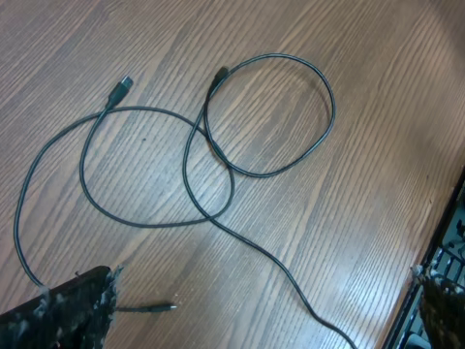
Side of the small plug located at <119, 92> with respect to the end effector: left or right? Left.
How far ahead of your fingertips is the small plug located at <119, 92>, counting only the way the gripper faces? Approximately 33.8 centimeters.
